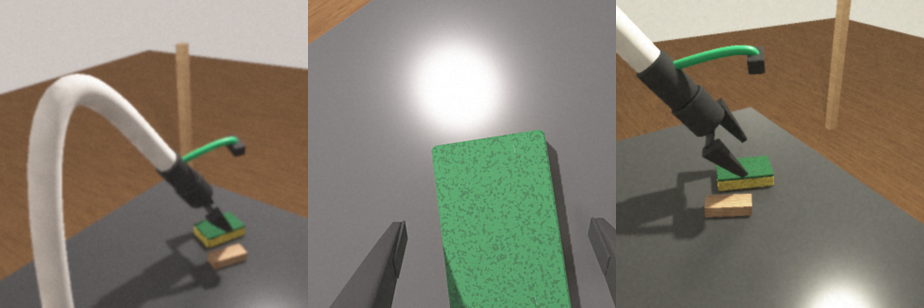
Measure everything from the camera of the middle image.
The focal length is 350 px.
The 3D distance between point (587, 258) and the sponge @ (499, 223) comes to 6.2 centimeters.
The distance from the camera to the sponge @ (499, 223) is 19.5 centimeters.
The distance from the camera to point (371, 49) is 25.1 centimeters.
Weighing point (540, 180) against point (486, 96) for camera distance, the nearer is point (540, 180).
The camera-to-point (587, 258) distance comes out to 20.8 centimeters.
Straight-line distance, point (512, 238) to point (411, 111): 11.0 centimeters.
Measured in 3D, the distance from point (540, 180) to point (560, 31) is 10.1 centimeters.
